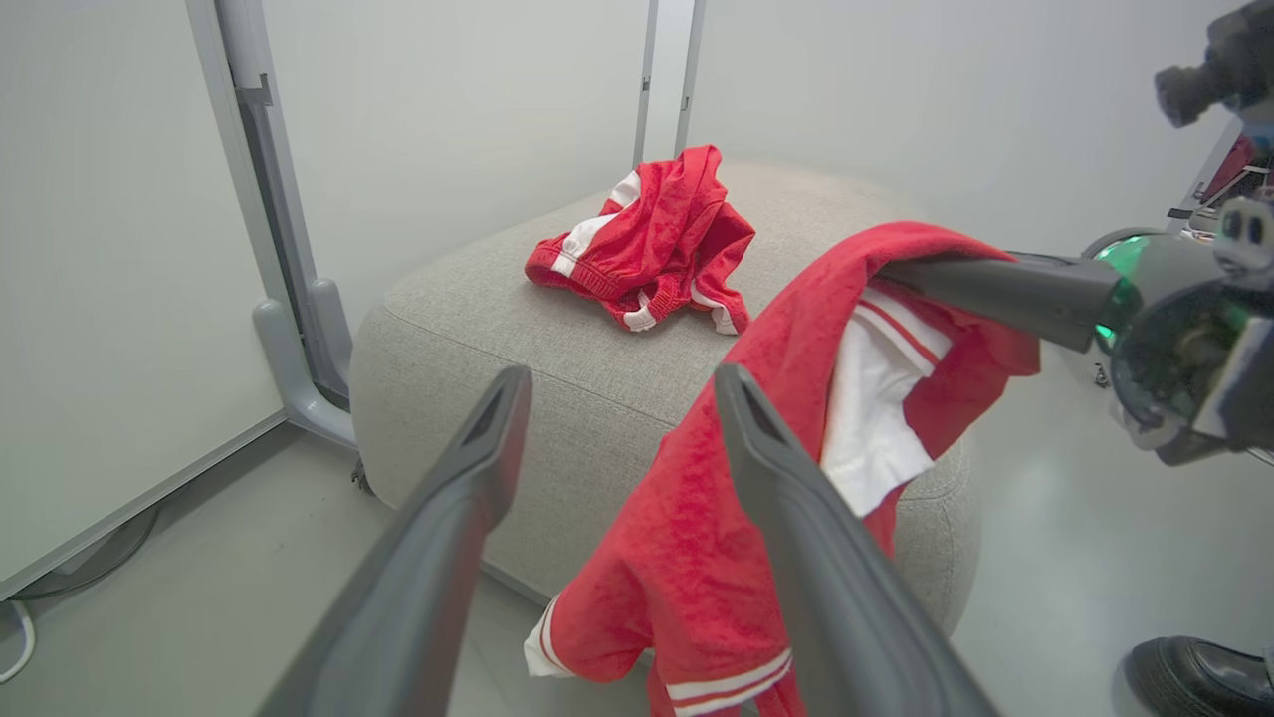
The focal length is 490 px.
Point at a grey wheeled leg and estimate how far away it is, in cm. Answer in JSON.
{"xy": [312, 411], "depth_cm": 67.9}
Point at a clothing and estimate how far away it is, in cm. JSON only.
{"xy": [648, 257], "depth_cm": 37.1}
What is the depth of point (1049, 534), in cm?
71.4
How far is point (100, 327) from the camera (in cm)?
45.5
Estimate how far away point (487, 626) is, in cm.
52.5
